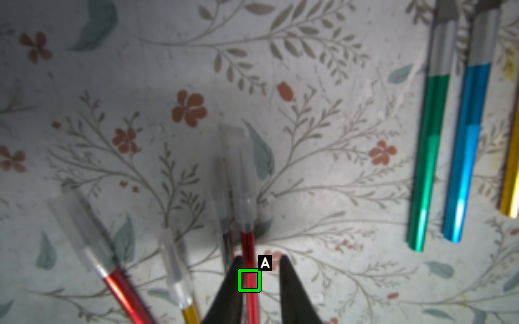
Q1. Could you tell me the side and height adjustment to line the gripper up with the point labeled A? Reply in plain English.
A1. The move is 0.6 cm left and 2.0 cm down.

